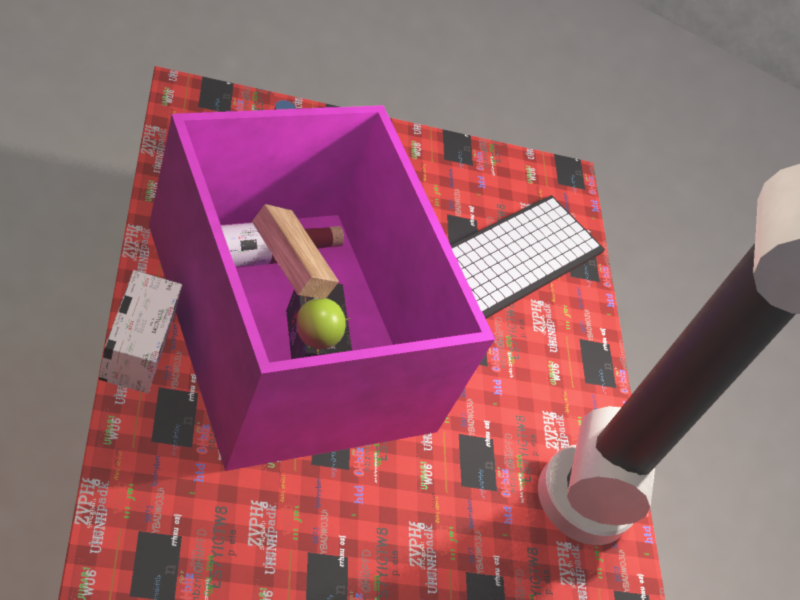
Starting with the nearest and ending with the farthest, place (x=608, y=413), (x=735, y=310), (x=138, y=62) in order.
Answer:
(x=735, y=310)
(x=608, y=413)
(x=138, y=62)

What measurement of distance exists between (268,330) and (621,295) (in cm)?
164.5

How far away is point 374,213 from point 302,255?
216 millimetres

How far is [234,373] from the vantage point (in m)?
1.363

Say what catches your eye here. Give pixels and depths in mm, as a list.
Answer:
- block [295, 252]: 1455 mm

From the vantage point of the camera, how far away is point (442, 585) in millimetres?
1433

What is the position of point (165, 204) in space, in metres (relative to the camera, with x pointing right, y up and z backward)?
(-0.313, 0.128, -1.549)

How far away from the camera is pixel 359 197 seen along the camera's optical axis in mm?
1682

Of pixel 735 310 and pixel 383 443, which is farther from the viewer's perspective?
pixel 383 443

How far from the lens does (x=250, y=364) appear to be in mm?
1307

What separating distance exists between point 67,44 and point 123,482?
190.5 centimetres

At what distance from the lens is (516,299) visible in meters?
1.750

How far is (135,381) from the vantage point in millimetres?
1456

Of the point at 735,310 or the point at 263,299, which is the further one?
the point at 263,299

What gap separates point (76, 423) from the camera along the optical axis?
2.346 metres

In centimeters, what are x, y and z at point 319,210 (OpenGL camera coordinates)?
(-12.0, 13.4, -173.2)

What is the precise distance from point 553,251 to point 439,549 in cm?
57.0

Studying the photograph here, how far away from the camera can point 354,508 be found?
4.796 feet
